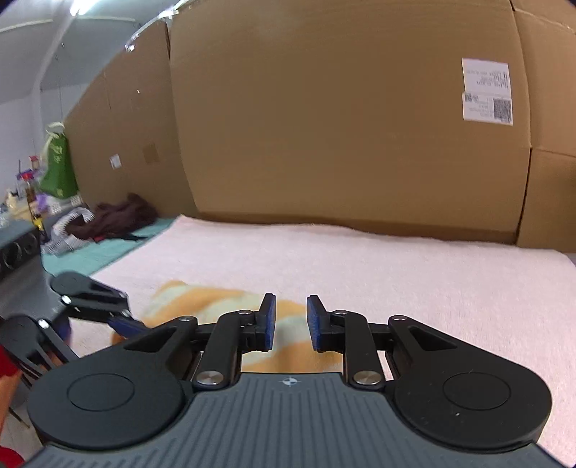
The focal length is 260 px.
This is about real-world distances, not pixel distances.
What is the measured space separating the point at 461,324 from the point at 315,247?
0.782 ft

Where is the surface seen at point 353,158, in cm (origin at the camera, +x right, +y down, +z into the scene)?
(9.5, -11.3, 38.6)

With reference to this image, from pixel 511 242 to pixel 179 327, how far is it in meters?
0.451

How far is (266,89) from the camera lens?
1.289 ft

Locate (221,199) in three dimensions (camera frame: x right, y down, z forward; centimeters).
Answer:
(-14.4, -7.2, 55.2)

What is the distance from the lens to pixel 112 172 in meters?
0.781

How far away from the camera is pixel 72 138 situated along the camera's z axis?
88.6 centimetres

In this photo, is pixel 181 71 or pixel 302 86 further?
pixel 181 71

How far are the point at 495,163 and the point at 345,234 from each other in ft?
0.854

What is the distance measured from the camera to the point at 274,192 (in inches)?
19.03

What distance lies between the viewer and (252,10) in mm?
337

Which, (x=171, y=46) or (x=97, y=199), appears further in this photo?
(x=97, y=199)

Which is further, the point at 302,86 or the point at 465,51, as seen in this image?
the point at 302,86

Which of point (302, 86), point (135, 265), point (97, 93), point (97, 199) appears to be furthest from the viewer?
point (97, 199)

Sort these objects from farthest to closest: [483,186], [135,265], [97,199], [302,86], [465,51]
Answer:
[97,199] > [135,265] > [302,86] > [483,186] > [465,51]

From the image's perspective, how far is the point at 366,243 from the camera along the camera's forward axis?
389mm

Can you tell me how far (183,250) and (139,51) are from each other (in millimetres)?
546

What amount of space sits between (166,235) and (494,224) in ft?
2.048

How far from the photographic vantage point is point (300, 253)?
15.34 inches

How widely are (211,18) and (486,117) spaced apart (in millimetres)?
495

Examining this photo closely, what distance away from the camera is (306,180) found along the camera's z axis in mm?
442

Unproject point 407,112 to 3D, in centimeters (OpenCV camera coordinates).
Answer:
(16.0, -16.4, 31.5)

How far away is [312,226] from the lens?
1.484 feet
